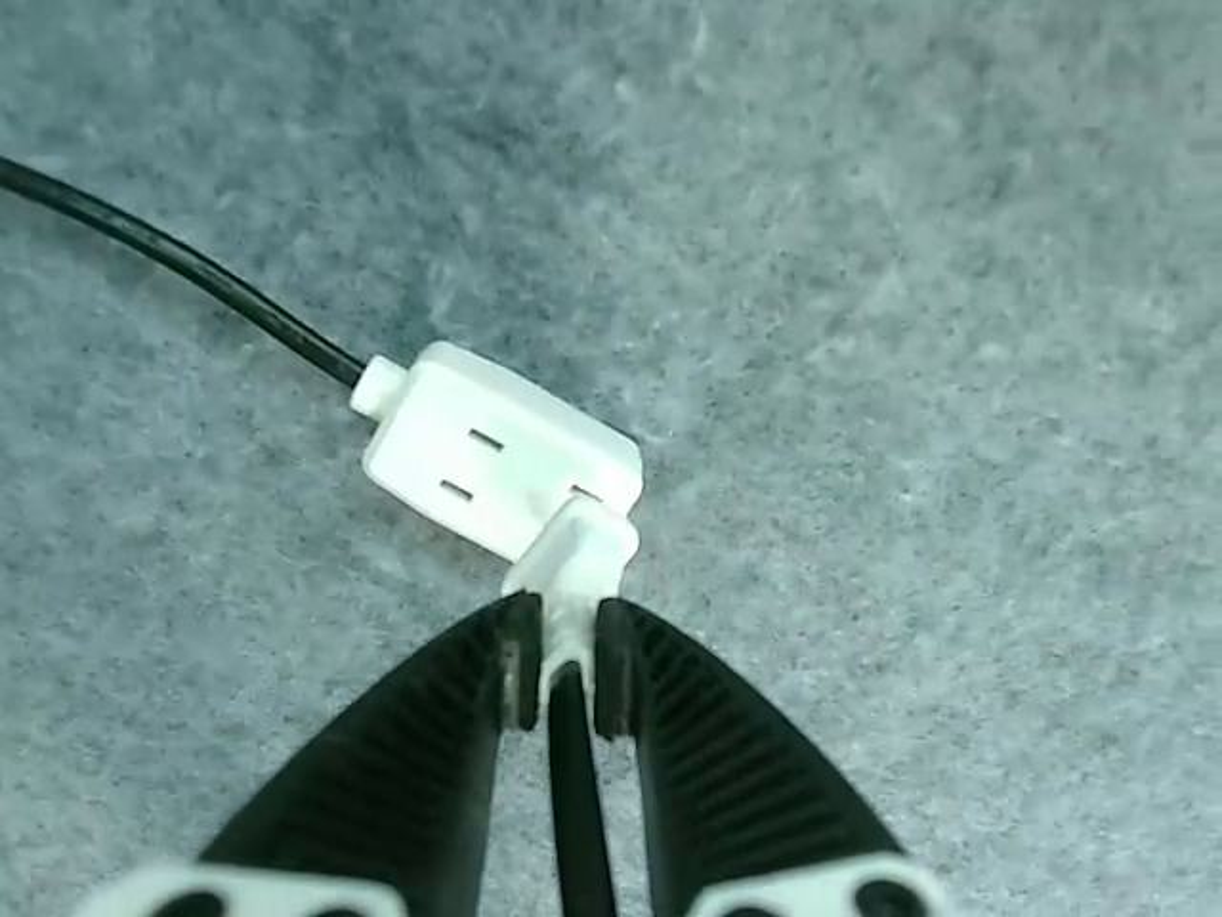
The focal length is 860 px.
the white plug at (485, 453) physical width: 0.032 m
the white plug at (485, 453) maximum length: 0.046 m
